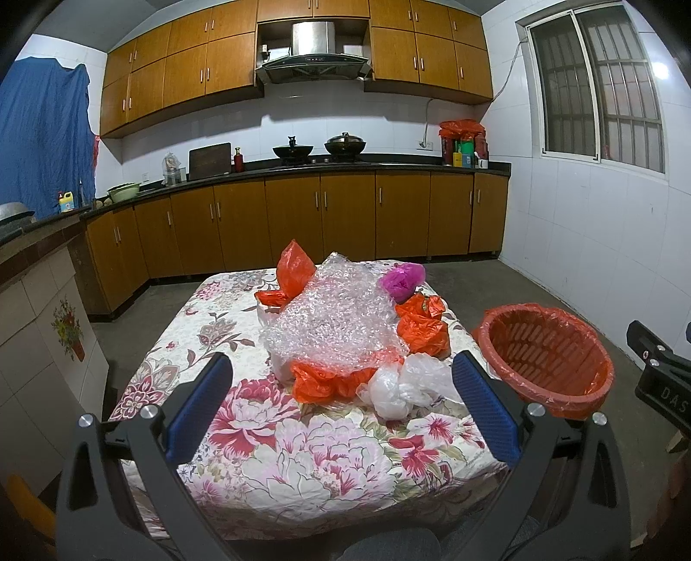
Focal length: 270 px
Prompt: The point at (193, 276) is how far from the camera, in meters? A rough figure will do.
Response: ~1.92m.

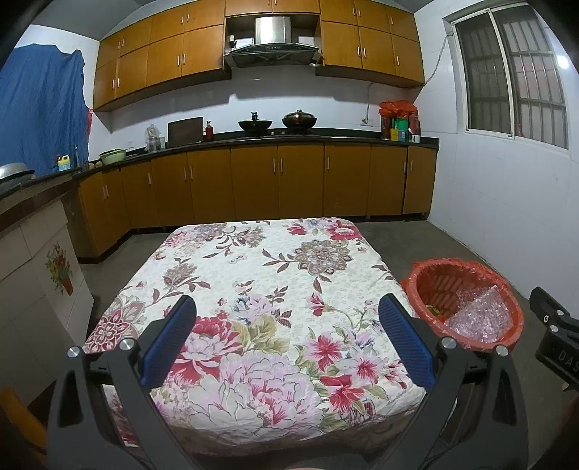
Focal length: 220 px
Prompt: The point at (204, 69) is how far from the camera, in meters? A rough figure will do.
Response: ~1.48m.

